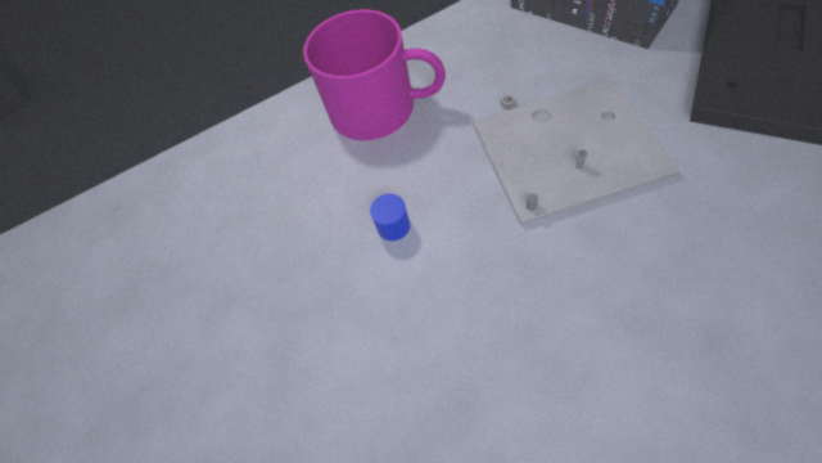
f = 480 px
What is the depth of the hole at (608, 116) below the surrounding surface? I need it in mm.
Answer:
5 mm
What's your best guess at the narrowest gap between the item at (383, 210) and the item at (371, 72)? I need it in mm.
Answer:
89 mm
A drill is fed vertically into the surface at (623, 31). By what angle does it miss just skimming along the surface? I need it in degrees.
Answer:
0 degrees
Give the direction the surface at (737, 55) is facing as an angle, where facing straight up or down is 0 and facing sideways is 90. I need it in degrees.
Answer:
0 degrees
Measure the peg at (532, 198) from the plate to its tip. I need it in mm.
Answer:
12 mm
